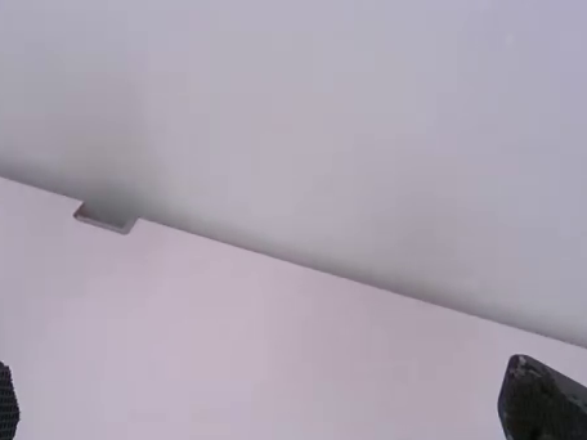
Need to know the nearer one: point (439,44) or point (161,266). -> It looks like point (439,44) is nearer.
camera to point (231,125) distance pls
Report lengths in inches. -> About 19.6 inches from the camera.
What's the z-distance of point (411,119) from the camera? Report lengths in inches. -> Around 18.3 inches.
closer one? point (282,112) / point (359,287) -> Point (282,112), it seems.
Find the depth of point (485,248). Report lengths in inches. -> I'd estimate 21.1 inches.
